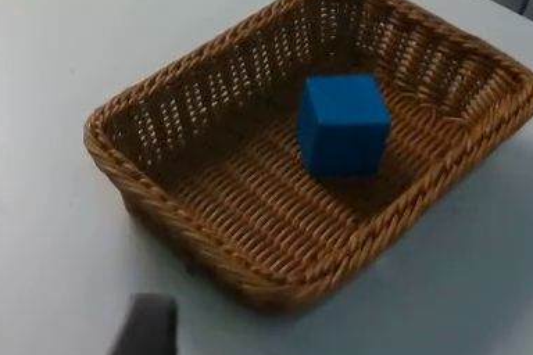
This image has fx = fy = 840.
distance camera to the blue cube at column 343, row 118 = 0.56 m
the blue cube at column 343, row 118 real width = 0.06 m
